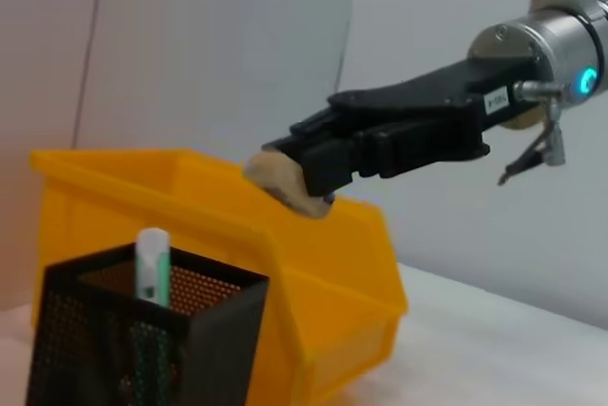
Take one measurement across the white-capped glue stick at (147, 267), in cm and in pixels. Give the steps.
True size ≈ 1.5 cm
Edges: (135, 267), (169, 267)
Size in the image = 169 - 135 = 34 px
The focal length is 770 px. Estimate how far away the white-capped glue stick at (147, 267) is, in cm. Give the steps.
Distance from the camera = focal length * true size / size in the image = 770 * 1.5 / 34 = 34.0 cm
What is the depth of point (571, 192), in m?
0.847
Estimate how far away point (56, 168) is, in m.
0.474
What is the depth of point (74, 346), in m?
0.319
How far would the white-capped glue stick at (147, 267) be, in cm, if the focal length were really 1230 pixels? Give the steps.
Distance from the camera = focal length * true size / size in the image = 1230 * 1.5 / 34 = 54.3 cm
